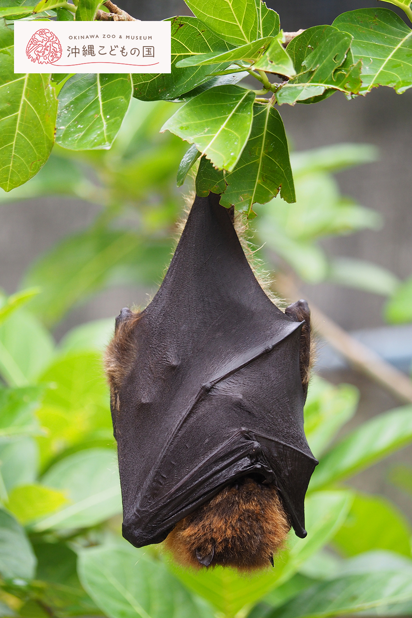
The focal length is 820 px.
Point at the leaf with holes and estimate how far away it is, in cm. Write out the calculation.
Position in the image: (261, 164)
Opposite edges: (247, 216), (276, 109)
Span in the image = sqrt((276 - 247)^2 + (216 - 109)^2) = 111 px
Actual span: about 6.2 cm
Distance = focal length * actual span / span in the image = 820 * 6.2 / 111 = 45.8 cm
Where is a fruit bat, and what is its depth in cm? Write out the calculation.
Position in the image: (210, 406)
Opposite edges: (207, 196), (214, 564)
Span in the image = sqrt((214 - 207)^2 + (564 - 196)^2) = 368 px
Actual span: about 24.0 cm
Distance = focal length * actual span / span in the image = 820 * 24.0 / 368 = 53.5 cm
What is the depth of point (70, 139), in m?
0.431
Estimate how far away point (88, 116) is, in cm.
43.4
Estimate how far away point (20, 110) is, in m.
0.436
